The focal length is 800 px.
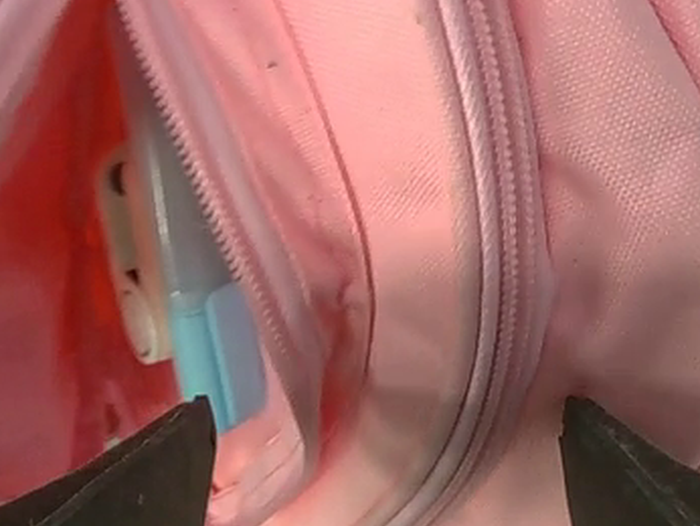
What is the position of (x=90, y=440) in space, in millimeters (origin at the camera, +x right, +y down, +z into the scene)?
(-74, 51, 231)

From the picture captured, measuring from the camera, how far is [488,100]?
0.378 feet

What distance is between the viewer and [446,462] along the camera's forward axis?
0.138 meters

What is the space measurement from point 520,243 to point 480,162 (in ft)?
0.049

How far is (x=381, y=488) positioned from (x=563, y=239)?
0.198ft

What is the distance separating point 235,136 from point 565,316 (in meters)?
0.061

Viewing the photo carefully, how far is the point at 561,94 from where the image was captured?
0.382ft

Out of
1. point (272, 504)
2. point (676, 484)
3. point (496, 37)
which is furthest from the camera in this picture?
point (272, 504)

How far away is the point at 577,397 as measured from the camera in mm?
136

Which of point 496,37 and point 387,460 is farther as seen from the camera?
point 387,460

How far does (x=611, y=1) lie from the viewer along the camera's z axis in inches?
4.35

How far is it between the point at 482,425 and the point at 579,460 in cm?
1.8

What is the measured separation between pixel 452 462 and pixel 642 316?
0.042 m

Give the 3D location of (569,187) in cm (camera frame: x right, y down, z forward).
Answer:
(3.4, -1.2, 12.1)

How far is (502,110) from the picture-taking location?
11.5 centimetres

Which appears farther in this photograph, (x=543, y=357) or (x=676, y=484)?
(x=543, y=357)

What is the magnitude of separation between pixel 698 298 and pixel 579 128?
32mm

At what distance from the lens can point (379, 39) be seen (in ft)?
0.389

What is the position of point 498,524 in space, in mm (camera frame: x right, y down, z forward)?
(30, 53, 155)

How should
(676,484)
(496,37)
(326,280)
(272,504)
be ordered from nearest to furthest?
(676,484)
(496,37)
(326,280)
(272,504)

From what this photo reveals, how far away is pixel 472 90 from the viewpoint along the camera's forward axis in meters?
0.113

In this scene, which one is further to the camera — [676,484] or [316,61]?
[316,61]

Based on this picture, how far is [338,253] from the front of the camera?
136mm
